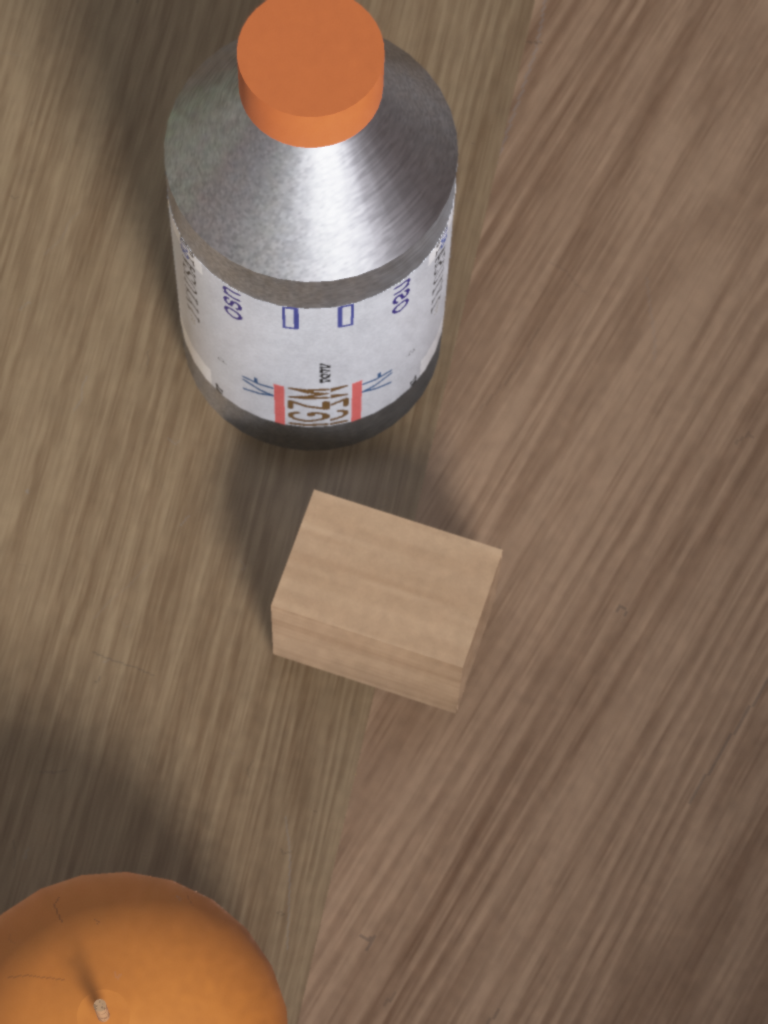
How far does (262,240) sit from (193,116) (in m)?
0.03

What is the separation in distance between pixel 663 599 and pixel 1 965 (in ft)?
0.62

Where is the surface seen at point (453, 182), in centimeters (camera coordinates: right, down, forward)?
(1.5, -7.1, 62.8)

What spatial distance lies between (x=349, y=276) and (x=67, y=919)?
0.15 meters

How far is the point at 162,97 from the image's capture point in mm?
741

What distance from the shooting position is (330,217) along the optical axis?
0.61 metres

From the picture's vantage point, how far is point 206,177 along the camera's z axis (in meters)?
0.62

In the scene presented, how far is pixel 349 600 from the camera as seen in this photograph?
65.6 centimetres

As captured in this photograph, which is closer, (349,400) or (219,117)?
(219,117)

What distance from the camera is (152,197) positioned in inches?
28.75

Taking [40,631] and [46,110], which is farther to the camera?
[46,110]

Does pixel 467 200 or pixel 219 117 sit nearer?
pixel 219 117

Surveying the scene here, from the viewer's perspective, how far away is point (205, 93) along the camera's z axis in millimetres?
622

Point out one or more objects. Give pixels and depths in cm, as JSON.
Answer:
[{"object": "block", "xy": [384, 601], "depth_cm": 65.6}]

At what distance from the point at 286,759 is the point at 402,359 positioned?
0.317 feet

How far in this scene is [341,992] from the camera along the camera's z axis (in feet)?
2.16

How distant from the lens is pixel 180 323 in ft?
2.35

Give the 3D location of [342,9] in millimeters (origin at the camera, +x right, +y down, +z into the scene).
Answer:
(-8, -103, 596)
